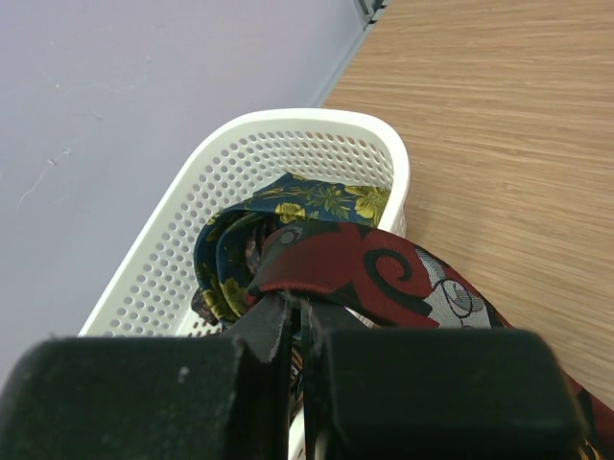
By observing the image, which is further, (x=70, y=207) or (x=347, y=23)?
(x=347, y=23)

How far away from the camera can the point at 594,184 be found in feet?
0.88

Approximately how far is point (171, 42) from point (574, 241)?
0.39 meters

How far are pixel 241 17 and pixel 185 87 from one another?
0.10m

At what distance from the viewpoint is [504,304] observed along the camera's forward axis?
26.0 cm

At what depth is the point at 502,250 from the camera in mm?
278

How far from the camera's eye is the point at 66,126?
328 millimetres

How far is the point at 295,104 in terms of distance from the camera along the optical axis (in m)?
0.51

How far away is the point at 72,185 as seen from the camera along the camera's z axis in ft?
1.14

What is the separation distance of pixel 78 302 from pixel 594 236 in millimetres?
454

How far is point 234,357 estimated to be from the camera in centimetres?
3.6

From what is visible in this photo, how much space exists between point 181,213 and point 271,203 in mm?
134

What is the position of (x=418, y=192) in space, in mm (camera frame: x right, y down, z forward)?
(99, -36, 335)

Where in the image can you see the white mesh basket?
[317,120]

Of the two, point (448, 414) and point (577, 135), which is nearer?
point (448, 414)

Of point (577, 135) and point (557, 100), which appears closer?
point (577, 135)

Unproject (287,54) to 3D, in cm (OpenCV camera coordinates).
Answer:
(-2.6, -22.7, 47.8)

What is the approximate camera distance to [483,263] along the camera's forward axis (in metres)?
0.28
